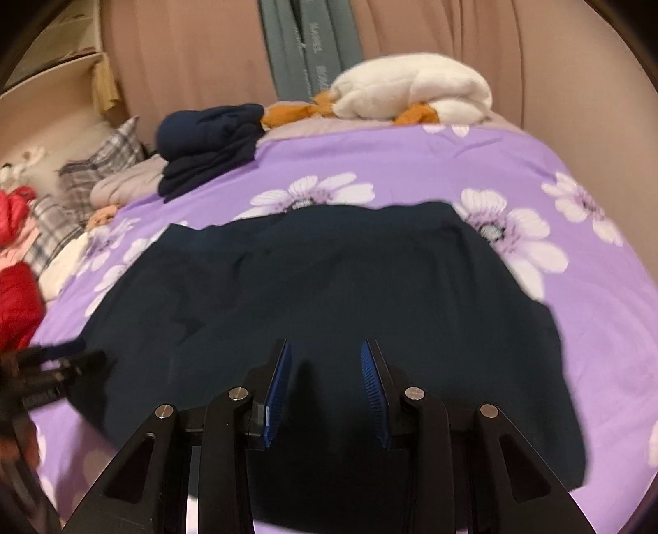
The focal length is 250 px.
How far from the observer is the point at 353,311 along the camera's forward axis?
0.624 feet

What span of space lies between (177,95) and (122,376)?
4.959 ft

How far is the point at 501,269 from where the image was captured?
187mm

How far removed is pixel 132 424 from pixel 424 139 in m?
0.68

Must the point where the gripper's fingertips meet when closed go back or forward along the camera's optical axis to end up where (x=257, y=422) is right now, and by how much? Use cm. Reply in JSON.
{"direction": "back", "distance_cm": 6.0}

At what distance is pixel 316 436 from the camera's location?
128 mm

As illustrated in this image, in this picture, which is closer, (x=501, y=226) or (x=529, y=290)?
(x=529, y=290)

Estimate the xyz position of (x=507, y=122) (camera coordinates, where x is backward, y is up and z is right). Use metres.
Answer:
(-0.533, 0.506, 0.566)

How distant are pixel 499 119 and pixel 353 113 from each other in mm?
478

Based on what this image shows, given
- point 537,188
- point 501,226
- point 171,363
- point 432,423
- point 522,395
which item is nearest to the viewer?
point 432,423

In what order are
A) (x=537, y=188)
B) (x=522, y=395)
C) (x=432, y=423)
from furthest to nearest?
1. (x=537, y=188)
2. (x=522, y=395)
3. (x=432, y=423)

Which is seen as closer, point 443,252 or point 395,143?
point 443,252

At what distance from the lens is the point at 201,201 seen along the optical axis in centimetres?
49.7

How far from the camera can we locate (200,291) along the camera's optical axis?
242 mm

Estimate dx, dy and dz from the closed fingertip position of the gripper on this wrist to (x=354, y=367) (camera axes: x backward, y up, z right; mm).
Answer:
(-28, -18, 16)

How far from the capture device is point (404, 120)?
1.704 ft

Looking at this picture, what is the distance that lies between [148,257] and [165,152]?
0.47 metres

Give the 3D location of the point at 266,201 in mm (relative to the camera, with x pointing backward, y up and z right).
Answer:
(-432, 145, -111)

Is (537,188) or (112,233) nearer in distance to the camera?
(537,188)

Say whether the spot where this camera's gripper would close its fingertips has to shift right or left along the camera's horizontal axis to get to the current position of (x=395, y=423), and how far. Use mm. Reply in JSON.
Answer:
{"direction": "right", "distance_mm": 20}

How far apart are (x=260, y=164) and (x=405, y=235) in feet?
1.50

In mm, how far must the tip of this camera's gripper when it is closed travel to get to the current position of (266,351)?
66

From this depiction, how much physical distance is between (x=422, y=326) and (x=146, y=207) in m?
0.78

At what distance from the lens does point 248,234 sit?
304 millimetres

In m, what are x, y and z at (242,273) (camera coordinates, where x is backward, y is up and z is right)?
(-0.249, 0.009, -0.087)

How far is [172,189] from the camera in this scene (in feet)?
1.82

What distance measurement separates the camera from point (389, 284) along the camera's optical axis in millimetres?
202
